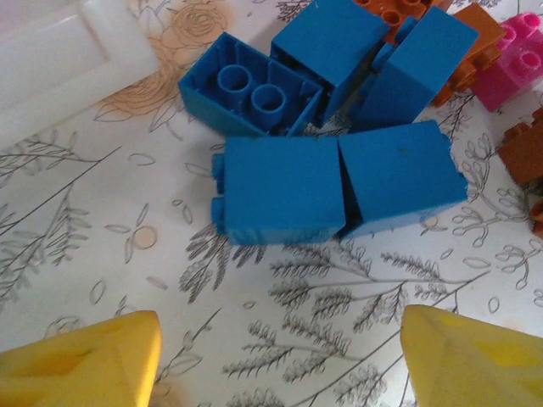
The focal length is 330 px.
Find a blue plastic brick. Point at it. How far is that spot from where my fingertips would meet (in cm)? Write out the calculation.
Where the fingertips would meet: at (280, 324), depth ≈ 9.4 cm
Blue plastic brick: at (236, 89), depth ≈ 13.9 cm
Forward = object depth − fingertip depth = 13.9 − 9.4 = 4.5 cm
Right of the fingertips ≈ -1.8 cm
Down from the fingertips ≈ -8.3 cm
Straight-line distance = √(forward² + right² + down²) = √(4.5² + (-1.8)² + (-8.3)²) = 9.6 cm
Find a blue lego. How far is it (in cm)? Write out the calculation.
Location: (417, 69)
Opposite edges: (380, 55), (434, 96)
Span in the image = √((434 − 380)² + (96 − 55)²) = 68 px
Actual span ≈ 2.3 cm
Distance from the camera = focal length × actual span / span in the image = 330 × 2.3 / 68 = 11.2 cm
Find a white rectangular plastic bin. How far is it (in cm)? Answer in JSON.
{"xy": [70, 52], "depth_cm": 10.9}
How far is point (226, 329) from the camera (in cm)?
12.2
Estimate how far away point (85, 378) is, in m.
0.06
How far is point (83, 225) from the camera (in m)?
0.13
